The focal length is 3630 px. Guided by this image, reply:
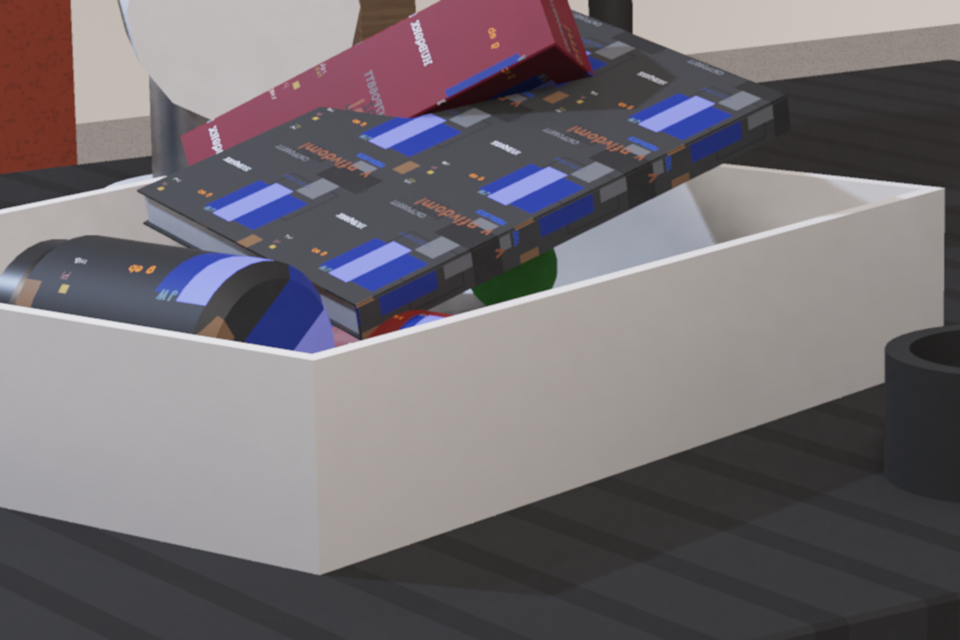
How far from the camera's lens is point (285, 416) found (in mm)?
1236

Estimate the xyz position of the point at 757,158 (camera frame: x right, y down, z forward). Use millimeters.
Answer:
(158, -92, 2063)

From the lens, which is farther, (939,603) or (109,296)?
(109,296)

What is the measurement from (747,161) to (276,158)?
608 mm

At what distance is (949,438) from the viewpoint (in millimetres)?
1313

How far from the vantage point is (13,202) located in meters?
1.97

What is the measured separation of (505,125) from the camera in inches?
58.78

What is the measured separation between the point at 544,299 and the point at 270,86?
43.2 centimetres

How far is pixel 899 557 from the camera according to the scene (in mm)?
1247

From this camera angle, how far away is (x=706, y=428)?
4.624ft

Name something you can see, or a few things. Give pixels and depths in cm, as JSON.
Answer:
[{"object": "book", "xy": [465, 177], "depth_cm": 145.6}]

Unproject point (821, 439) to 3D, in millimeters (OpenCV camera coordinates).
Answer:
(133, 46, 1413)

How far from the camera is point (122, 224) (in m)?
1.56

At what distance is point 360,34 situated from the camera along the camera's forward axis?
2.91m

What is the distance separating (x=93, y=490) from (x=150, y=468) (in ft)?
0.10

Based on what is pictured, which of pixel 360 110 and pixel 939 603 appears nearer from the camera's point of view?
pixel 939 603

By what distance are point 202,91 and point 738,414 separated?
0.40m

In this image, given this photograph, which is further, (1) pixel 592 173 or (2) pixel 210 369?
(1) pixel 592 173
